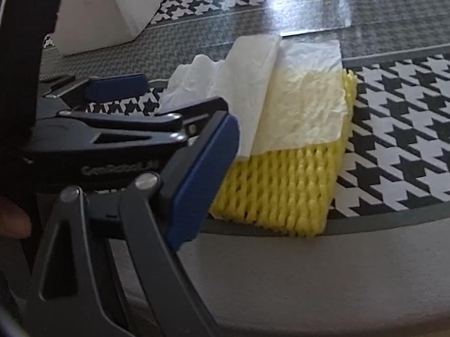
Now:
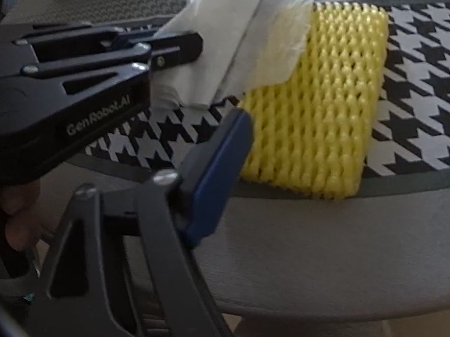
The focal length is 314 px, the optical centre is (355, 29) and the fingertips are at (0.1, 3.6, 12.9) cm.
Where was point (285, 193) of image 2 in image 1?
[266, 232]
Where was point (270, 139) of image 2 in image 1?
[253, 188]
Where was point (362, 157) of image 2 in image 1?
[328, 201]
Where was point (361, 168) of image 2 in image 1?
[326, 211]
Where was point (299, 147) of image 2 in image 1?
[276, 194]
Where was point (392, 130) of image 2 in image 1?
[357, 178]
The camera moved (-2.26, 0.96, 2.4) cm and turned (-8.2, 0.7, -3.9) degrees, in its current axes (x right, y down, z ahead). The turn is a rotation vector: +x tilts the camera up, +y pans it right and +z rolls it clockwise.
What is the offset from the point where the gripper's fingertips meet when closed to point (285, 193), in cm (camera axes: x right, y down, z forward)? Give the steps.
In image 1: (266, 232)
Lens distortion: too large to triangulate
Depth ≈ 11.6 cm
Right of the camera ≈ -2.9 cm
Down from the camera ≈ 6.9 cm
From the fingertips = (right, down, depth) − fingertips = (-2.9, 6.9, 11.6) − (0.1, 3.6, 12.9) = (-3.0, 3.3, -1.3) cm
If I closed now, would that point be between the fingertips? no
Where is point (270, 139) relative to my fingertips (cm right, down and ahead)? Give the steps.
In image 1: (253, 188)
Lens distortion: too large to triangulate
Depth ≈ 12.4 cm
Right of the camera ≈ -3.6 cm
Down from the camera ≈ 4.7 cm
From the fingertips = (right, down, depth) − fingertips = (-3.6, 4.7, 12.4) − (0.1, 3.6, 12.9) = (-3.7, 1.1, -0.5) cm
If I closed now, would that point be between the fingertips? maybe
